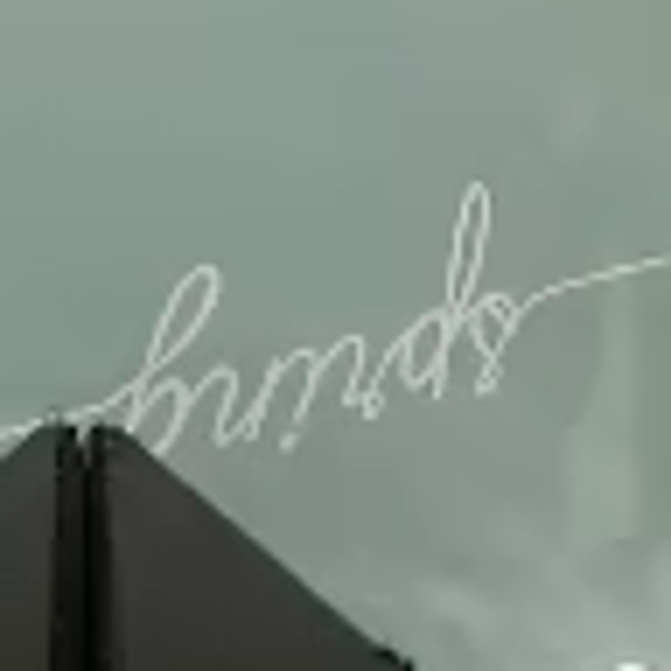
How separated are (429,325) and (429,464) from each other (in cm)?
3.0

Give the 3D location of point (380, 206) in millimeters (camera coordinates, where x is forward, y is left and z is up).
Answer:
(353, -9, 27)

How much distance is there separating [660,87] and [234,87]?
104 millimetres

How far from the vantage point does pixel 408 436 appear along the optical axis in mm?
364

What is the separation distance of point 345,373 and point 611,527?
7.9 cm

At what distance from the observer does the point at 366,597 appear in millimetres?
365

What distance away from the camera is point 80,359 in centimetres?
32.6

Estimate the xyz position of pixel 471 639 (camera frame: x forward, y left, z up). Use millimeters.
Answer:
(380, -29, -66)

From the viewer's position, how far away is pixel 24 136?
315 mm

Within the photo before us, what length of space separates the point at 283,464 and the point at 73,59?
0.311 ft

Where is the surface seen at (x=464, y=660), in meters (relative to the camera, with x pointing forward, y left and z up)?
(0.379, -0.028, -0.071)

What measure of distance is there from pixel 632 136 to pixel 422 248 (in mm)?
58

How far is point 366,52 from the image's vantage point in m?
0.347

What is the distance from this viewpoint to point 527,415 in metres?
0.378

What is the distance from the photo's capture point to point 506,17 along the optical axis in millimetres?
362

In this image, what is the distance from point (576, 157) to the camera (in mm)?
375

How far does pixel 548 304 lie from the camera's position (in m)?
0.377

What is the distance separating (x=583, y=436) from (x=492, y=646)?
51 mm
